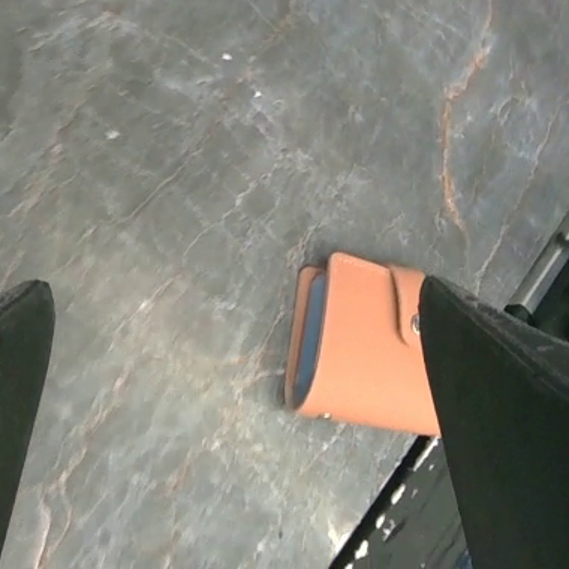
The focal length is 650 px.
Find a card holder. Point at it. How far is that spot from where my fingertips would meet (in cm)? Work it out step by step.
Where the fingertips would meet: at (234, 292), depth ≈ 14.9 cm
Card holder: at (357, 382), depth ≈ 30.5 cm
Forward = object depth − fingertip depth = 30.5 − 14.9 = 15.6 cm
Right of the fingertips ≈ 5.6 cm
Down from the fingertips ≈ 6.2 cm
Total distance = √(forward² + right² + down²) = √(15.6² + 5.6² + 6.2²) = 17.7 cm
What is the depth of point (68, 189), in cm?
27.7
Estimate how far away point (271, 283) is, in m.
0.316
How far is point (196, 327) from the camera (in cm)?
29.6
